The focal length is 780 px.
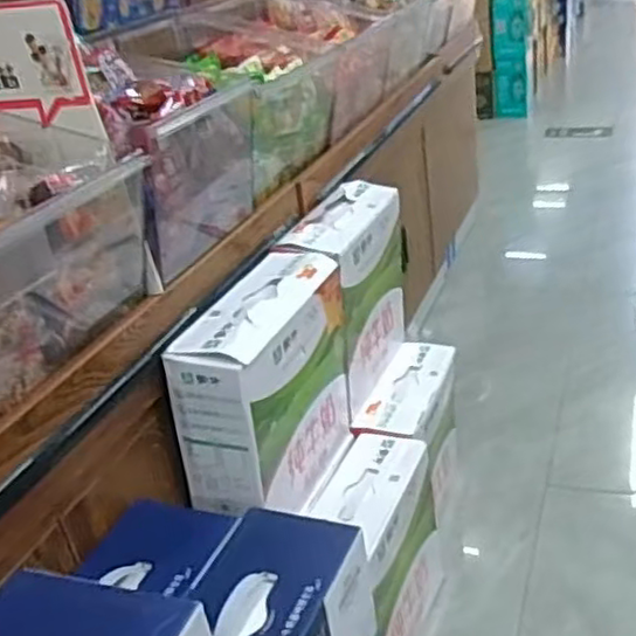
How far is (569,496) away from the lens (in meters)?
1.30

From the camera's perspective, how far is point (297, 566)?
2.474 ft

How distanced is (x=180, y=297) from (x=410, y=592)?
53.3cm

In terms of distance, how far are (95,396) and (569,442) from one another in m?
0.94

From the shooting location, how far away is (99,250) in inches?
31.33

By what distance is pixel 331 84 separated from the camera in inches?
48.88

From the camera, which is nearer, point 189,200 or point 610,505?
point 189,200

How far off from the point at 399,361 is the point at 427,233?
602mm

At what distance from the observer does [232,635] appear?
676mm

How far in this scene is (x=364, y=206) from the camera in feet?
3.81

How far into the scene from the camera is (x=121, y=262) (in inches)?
32.48

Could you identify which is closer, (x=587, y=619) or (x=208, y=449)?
(x=208, y=449)

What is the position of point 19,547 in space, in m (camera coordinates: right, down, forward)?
(-0.259, 0.204, 0.722)

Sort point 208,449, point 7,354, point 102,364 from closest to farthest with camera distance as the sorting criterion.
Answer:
1. point 7,354
2. point 102,364
3. point 208,449

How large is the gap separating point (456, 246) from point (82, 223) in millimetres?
1484

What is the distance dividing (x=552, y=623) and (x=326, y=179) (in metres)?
0.76

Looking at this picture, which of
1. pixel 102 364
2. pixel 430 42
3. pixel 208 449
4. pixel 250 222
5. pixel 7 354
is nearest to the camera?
pixel 7 354

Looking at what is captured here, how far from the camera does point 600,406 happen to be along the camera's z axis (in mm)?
1505

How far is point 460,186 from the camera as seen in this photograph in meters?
2.07

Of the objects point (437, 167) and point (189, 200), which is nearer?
point (189, 200)

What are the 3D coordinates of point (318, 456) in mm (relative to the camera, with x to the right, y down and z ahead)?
(4, 186, 1044)

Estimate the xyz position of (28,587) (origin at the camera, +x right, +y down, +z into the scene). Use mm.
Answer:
(-171, 163, 491)

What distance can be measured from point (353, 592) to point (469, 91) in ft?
5.24
